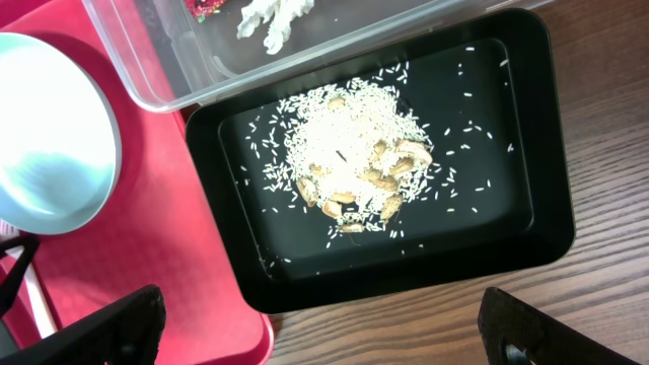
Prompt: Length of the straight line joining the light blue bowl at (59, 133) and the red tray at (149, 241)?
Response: around 0.134 meters

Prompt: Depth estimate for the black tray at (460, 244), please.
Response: around 0.288 meters

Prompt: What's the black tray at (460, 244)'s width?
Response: around 0.271 meters

